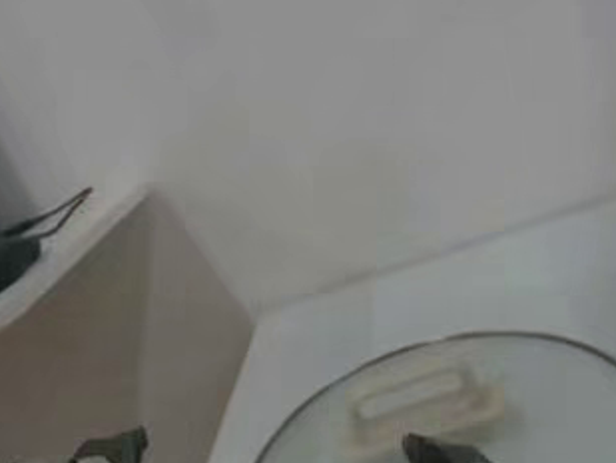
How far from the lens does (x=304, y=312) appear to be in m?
0.749

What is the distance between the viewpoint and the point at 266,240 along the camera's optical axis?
2.513 ft

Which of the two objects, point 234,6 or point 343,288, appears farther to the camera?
point 343,288

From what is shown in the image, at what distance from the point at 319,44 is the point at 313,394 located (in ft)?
1.156

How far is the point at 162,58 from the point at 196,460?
529 mm

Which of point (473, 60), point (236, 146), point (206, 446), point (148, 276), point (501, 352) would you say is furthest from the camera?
point (206, 446)

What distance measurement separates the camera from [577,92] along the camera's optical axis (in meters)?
0.680

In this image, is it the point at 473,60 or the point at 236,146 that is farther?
the point at 236,146

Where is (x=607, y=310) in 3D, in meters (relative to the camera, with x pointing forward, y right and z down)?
(0.530, 0.233, 0.063)

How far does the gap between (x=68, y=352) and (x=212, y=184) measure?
12.37 inches

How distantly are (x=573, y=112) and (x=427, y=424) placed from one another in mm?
403

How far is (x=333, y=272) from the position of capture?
0.770 m

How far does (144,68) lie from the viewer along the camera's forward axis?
2.344 ft

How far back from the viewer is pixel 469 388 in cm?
42.5

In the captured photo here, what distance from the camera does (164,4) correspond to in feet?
2.265

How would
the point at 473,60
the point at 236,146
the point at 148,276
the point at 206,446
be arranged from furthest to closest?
1. the point at 206,446
2. the point at 148,276
3. the point at 236,146
4. the point at 473,60

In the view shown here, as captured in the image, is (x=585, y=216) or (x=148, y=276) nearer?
(x=585, y=216)

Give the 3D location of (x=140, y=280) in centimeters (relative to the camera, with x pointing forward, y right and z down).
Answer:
(80.0, -20.9, 6.1)

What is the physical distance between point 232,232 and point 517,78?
1.125ft

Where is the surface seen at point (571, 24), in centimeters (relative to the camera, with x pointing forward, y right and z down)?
(65.9, 24.8, -19.4)

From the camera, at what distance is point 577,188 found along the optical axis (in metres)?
0.711

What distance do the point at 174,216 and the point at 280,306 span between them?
0.544ft

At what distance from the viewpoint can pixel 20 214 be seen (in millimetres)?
788
